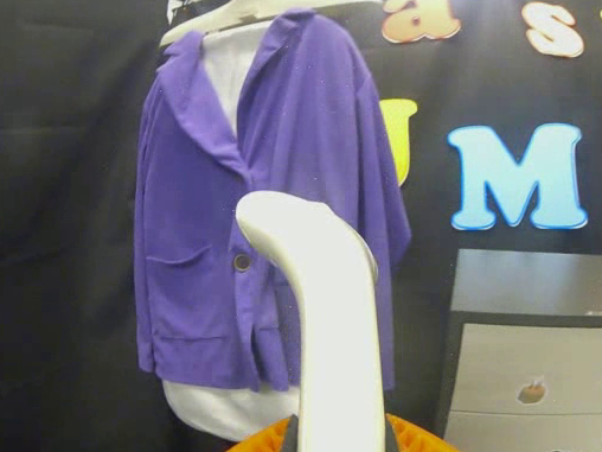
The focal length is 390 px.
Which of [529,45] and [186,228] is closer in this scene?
[186,228]

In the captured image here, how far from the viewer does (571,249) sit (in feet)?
2.593

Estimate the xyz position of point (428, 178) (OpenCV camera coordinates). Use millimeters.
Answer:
(327, -145, 962)

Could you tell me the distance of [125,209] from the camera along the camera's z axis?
1097 millimetres

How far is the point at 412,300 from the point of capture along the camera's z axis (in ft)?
3.188

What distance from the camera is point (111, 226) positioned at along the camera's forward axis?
1056mm

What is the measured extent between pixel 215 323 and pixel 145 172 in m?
0.276

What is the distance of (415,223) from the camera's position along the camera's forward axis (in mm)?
975

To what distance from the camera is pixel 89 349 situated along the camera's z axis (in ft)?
3.106

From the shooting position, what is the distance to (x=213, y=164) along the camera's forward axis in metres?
0.491

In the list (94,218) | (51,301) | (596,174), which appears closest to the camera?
(596,174)

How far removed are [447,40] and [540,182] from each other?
0.528 meters

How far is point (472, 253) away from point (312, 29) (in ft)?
1.543

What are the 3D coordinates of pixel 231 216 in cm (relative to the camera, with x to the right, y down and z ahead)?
(-8.9, -1.5, 49.3)

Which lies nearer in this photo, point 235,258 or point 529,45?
point 235,258

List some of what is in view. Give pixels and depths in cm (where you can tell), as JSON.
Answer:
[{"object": "hanger", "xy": [267, 0]}, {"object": "purple jacket", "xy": [306, 137], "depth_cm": 46.5}, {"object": "garment steamer", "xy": [335, 382]}]

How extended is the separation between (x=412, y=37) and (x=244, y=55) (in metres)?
0.712

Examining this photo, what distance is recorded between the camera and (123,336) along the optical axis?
1.045m
